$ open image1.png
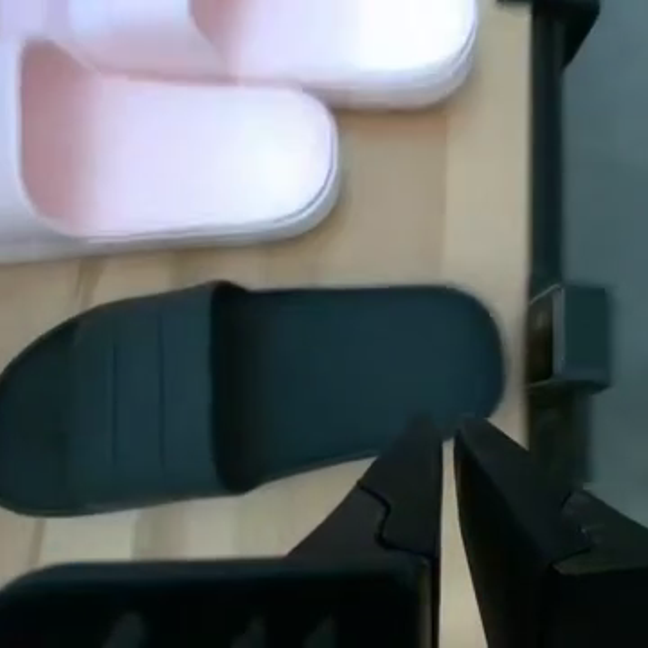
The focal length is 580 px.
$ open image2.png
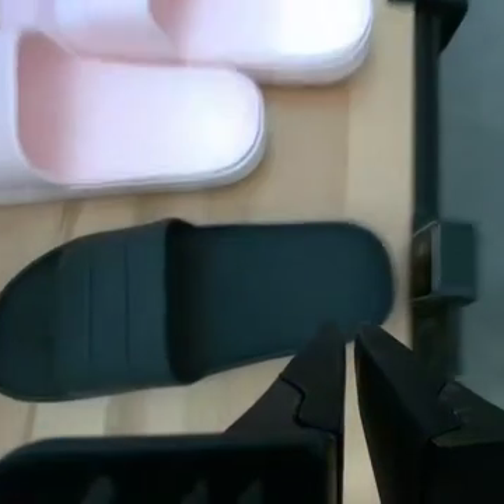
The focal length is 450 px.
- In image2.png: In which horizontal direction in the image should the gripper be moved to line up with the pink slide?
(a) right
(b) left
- b
